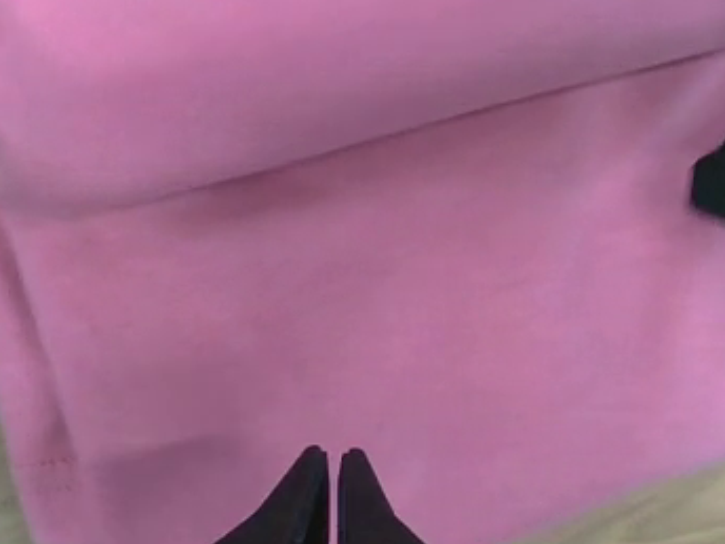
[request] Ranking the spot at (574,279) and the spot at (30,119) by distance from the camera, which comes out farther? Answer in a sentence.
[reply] Depth comparison of the spot at (574,279) and the spot at (30,119): the farther is the spot at (574,279).
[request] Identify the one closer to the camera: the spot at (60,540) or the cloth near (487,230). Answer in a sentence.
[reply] Between the cloth near (487,230) and the spot at (60,540), the nearer to the camera turns out to be the spot at (60,540).
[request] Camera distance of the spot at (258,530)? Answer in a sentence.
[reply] The distance from the camera to the spot at (258,530) is 10.0 cm.
